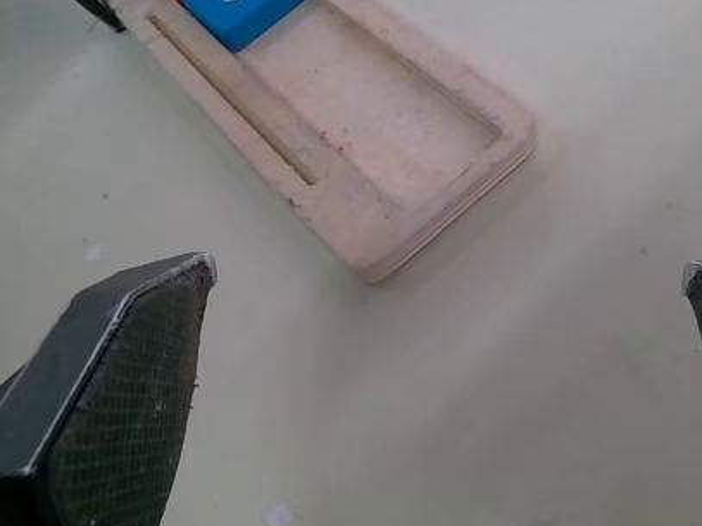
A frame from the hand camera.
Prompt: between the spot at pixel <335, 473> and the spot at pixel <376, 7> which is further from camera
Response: spot at pixel <376, 7>

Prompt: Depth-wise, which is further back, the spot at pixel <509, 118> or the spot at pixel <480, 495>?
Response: spot at pixel <509, 118>

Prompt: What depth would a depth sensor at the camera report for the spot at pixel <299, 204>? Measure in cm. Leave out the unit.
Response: 18

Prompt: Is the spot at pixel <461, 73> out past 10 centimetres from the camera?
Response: Yep.

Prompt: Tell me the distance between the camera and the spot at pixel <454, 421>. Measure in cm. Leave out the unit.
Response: 14

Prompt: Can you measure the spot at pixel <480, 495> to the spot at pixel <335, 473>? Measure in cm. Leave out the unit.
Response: 3

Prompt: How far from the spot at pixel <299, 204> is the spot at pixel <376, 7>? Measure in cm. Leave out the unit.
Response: 7

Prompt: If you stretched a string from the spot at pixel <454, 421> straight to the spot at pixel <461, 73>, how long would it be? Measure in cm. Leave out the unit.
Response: 10

